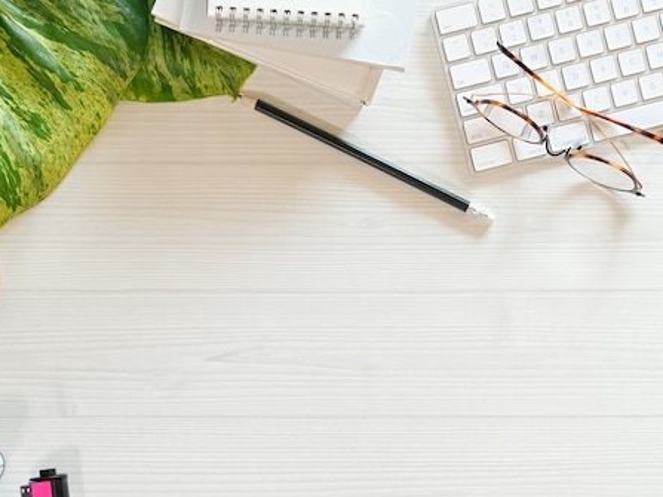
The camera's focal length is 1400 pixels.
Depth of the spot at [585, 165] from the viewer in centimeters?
Around 94.9 centimeters
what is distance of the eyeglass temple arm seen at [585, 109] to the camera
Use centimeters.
Around 93.5 centimeters
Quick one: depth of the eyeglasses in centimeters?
Around 93.9 centimeters
